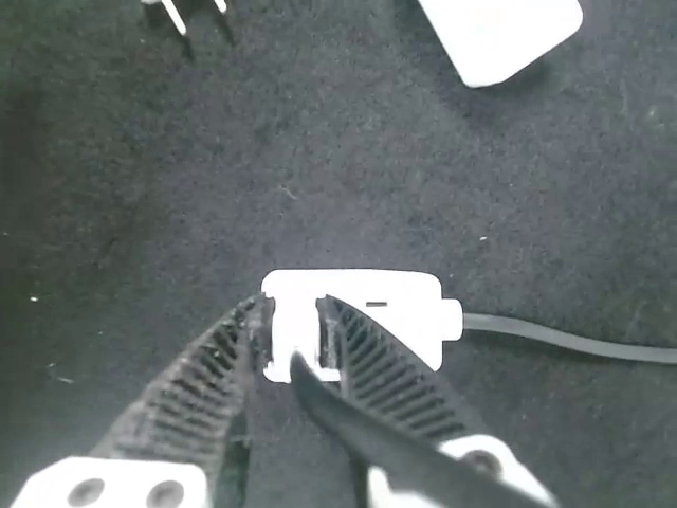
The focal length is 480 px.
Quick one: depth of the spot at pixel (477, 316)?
Approximately 5.8 in
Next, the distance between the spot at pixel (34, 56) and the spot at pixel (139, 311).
Approximately 3.1 in
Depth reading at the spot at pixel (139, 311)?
Approximately 5.6 in
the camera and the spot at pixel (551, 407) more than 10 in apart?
No
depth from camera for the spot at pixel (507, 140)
Approximately 5.7 in
